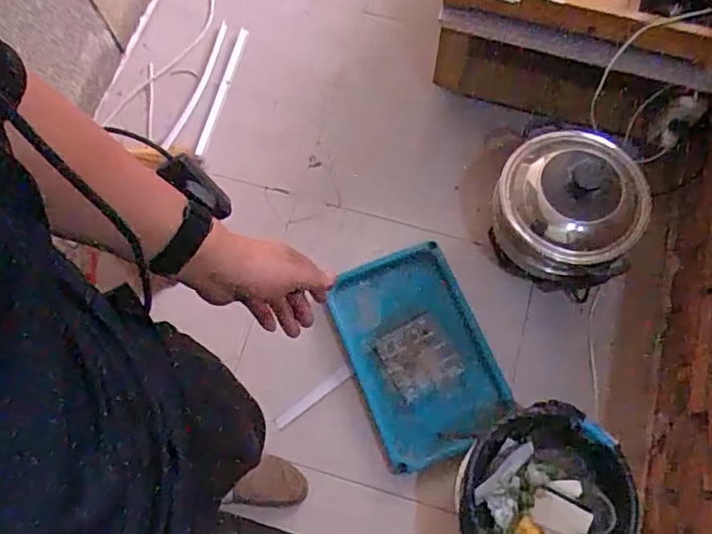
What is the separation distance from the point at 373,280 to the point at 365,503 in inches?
18.42

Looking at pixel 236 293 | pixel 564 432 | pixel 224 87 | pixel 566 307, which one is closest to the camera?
pixel 236 293

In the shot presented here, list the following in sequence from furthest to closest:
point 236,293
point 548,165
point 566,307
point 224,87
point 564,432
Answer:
point 224,87 > point 566,307 > point 548,165 > point 564,432 > point 236,293

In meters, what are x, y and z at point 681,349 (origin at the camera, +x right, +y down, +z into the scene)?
(0.664, 0.169, 1.169)

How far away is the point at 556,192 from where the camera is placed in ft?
3.950

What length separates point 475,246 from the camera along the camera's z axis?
4.342 ft

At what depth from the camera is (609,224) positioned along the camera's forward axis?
1047mm

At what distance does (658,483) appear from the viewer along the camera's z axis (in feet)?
3.500

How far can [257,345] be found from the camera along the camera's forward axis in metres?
1.233

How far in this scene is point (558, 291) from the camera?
1.269m

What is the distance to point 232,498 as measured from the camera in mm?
1142

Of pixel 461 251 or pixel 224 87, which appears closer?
pixel 461 251

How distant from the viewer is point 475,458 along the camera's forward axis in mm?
1020

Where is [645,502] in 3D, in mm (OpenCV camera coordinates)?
(545, 443, 1080)

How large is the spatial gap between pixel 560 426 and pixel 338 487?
461 mm

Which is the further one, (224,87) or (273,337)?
(224,87)

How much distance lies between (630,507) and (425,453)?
38.8 cm

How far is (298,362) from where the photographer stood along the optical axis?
124.2 cm

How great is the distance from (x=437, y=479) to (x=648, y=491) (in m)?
0.395

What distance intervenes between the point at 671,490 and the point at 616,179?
1.918 ft

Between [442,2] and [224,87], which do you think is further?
[224,87]

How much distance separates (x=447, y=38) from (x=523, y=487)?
975mm

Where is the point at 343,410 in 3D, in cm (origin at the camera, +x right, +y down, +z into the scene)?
(-2.6, 30.7, 122.3)
